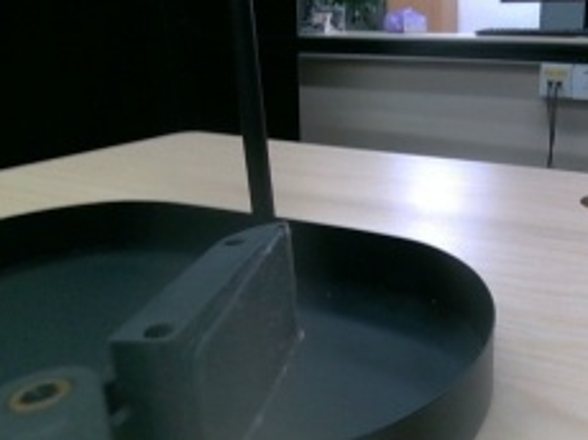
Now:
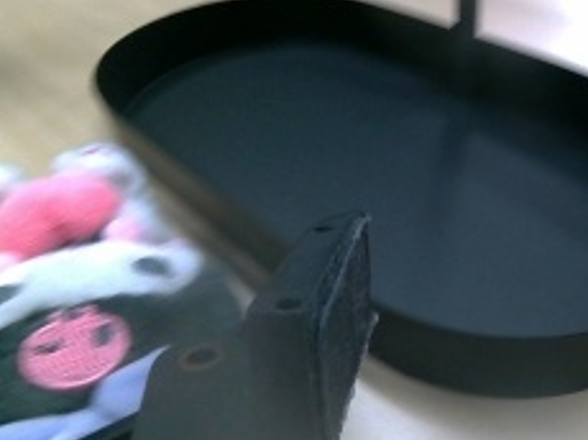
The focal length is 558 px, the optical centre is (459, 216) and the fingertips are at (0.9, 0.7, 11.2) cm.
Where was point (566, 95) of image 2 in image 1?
[360, 256]
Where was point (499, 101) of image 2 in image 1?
[303, 272]
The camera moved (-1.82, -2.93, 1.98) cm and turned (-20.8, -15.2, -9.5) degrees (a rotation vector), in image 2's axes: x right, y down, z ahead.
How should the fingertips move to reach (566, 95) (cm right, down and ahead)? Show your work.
In image 1: (360, 256)
Lens distortion: small
Without the rotation = (360, 256) rotated by (20.8, 15.2, 9.5) degrees = (521, 44)
Parallax in y = 44 − 95 = -51 px
Pixels from centre = 44 − 216 = -172 px
Depth = (focal length × move down − pixels from centre × move ahead) ÷ parallax = (558 × (-2.93) − (-172) × 1.98) ÷ (-51) = (-1634.94 − (-340.56)) ÷ (-51) = -1294.38 ÷ (-51) = 25.4 cm
Right of the camera = (x − centre x) × depth ÷ focal length = (566 − 459) × 25.4 ÷ 558 = 4.9 cm
Down from the camera = (y − centre y) × depth ÷ focal length = (95 − 216) × 25.4 ÷ 558 = -5.5 cm
From the fingertips = (right, down, depth) − fingertips = (4.9, -5.5, 25.4) − (0.9, 0.7, 11.2) = (4.0, -6.2, 14.2) cm
Between the fingers? no
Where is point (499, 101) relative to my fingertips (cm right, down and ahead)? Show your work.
In image 1: (303, 272)
Lens distortion: small
Without the rotation = (303, 272) rotated by (20.8, 15.2, 9.5) degrees = (463, 53)
Parallax in y = 53 − 101 = -48 px
Pixels from centre = 53 − 216 = -163 px
Depth = (focal length × move down − pixels from centre × move ahead) ÷ parallax = (558 × (-2.93) − (-163) × 1.98) ÷ (-48) = (-1634.94 − (-322.74)) ÷ (-48) = -1312.2 ÷ (-48) = 27.3 cm
Right of the camera = (x − centre x) × depth ÷ focal length = (499 − 459) × 27.3 ÷ 558 = 2.0 cm
Down from the camera = (y − centre y) × depth ÷ focal length = (101 − 216) × 27.3 ÷ 558 = -5.6 cm
From the fingertips = (right, down, depth) − fingertips = (2.0, -5.6, 27.3) − (0.9, 0.7, 11.2) = (1.1, -6.3, 16.1) cm
Between the fingers? no
